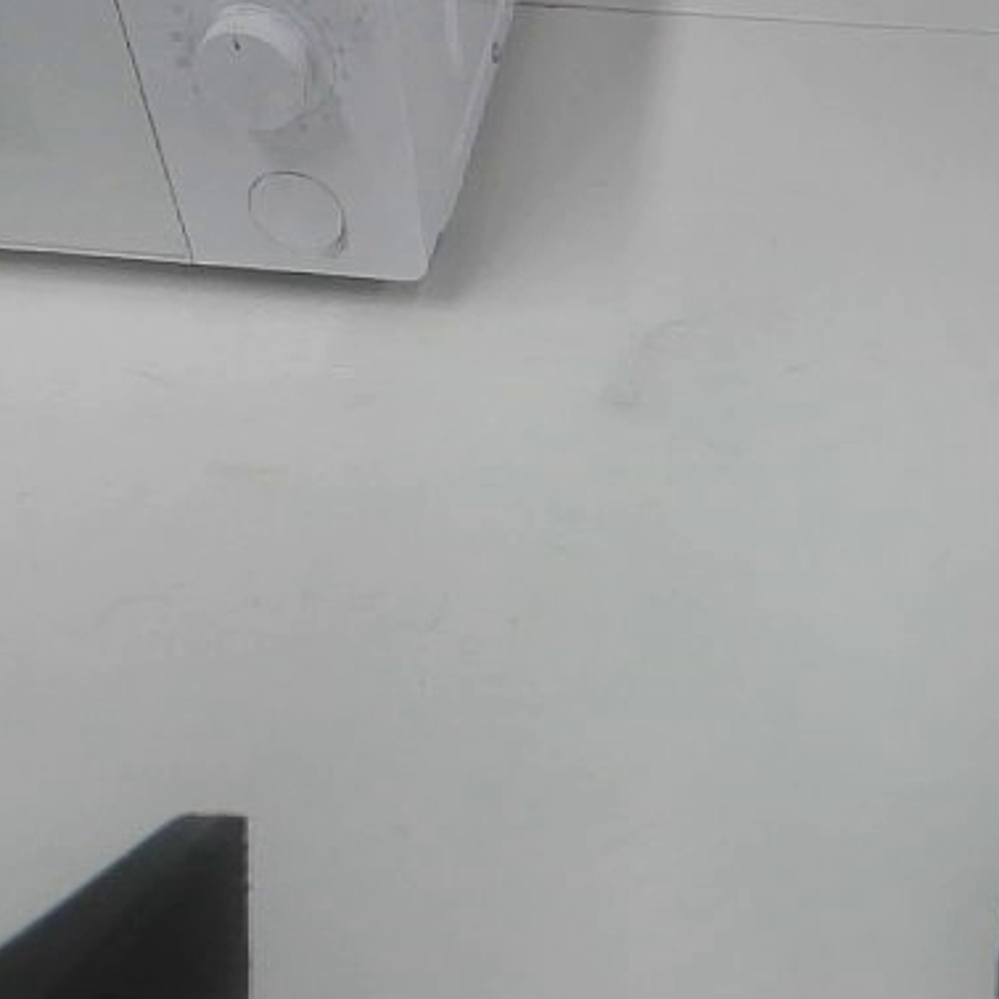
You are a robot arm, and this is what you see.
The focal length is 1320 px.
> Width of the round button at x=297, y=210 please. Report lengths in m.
0.036
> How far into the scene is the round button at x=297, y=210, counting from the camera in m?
0.493
